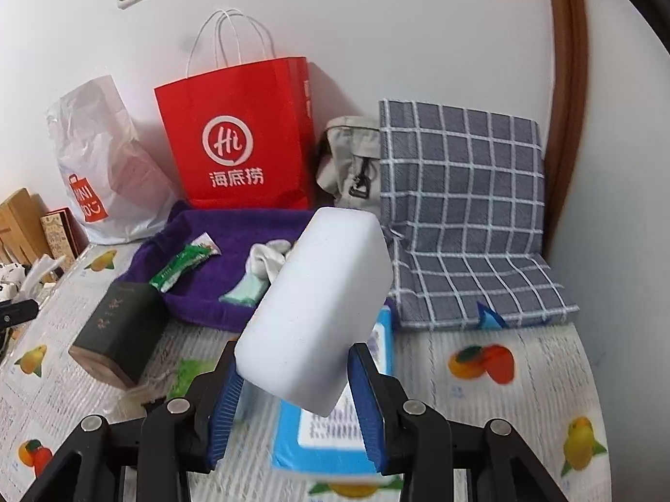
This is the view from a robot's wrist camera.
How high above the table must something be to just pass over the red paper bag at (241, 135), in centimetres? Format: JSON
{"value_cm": 25.8}
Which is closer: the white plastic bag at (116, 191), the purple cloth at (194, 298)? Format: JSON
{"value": "purple cloth"}
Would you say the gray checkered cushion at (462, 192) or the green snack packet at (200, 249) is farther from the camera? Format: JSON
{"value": "green snack packet"}
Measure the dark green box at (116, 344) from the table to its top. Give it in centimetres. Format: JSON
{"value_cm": 6.2}
